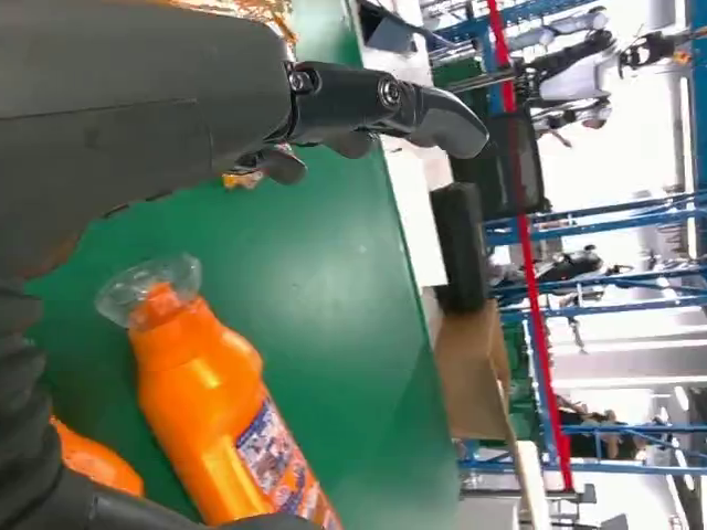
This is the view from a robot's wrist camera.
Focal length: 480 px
**Question:** distance from camera to the orange bottle at 213,407?
**Answer:** Approx. 29.3 centimeters.

**Question:** From where this photo was taken, how far away is the spot at 180,367?
**Answer:** Approx. 28.8 centimeters.

**Question:** From this vantage point, how far off is the spot at 186,366?
**Answer:** Approx. 28.9 centimeters.

**Question:** Depth check: is the spot at 479,360 in front of the spot at 206,473 from the camera's point of view?
**Answer:** No.

**Question:** The spot at 129,315 vs the spot at 419,240: is the first one farther from the camera?
**Answer:** No.

